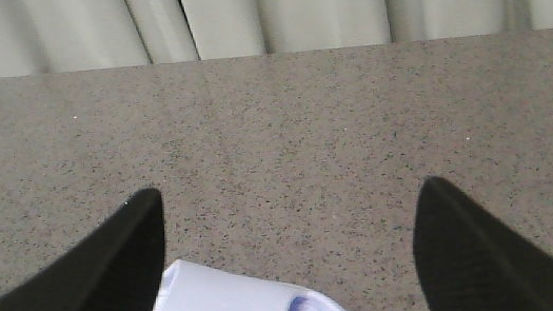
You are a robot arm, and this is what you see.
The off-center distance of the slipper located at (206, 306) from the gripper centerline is 5.0 centimeters left.
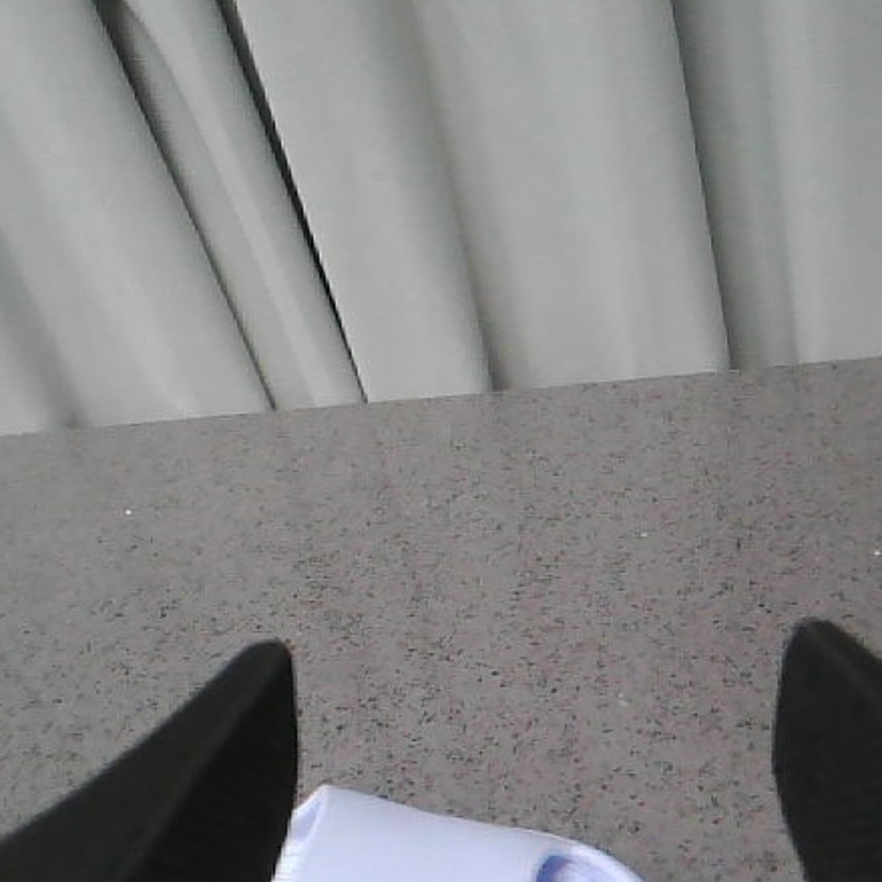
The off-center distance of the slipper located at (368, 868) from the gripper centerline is 5.3 centimeters left.
